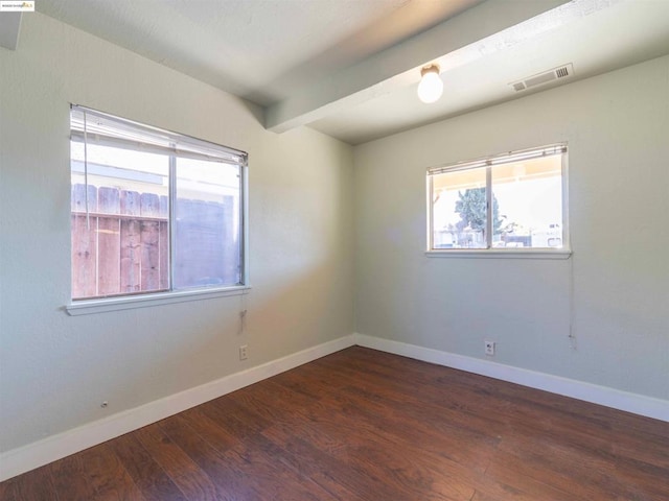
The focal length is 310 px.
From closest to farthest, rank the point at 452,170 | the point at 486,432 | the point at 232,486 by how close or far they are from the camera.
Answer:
the point at 232,486
the point at 486,432
the point at 452,170

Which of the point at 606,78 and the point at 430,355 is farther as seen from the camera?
the point at 430,355

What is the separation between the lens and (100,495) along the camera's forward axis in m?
1.50

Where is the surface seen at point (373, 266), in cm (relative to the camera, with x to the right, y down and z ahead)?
(48, 20, 373)

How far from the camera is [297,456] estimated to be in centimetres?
178

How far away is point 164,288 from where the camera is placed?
230 centimetres

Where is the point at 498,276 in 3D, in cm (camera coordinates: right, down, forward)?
(151, 24, 282)

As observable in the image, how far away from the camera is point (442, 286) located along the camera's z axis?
3168 mm

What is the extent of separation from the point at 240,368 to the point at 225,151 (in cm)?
188

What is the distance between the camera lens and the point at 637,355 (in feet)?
7.25

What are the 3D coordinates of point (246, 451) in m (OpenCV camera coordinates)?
(-0.53, 1.20, 1.83)

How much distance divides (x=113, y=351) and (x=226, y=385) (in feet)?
2.99

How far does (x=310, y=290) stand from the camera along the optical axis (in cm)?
335

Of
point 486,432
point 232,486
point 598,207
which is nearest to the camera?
point 232,486

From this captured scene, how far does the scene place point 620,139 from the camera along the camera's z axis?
2.26 metres

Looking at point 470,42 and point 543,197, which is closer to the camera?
point 470,42

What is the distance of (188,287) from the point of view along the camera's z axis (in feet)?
7.97

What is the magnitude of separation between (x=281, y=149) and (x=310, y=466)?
8.55ft

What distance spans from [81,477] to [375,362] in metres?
2.42

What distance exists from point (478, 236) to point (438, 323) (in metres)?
0.97

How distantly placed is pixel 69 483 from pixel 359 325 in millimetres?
2862

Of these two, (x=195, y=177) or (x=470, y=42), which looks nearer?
(x=470, y=42)

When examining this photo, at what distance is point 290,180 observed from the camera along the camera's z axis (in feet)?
10.3
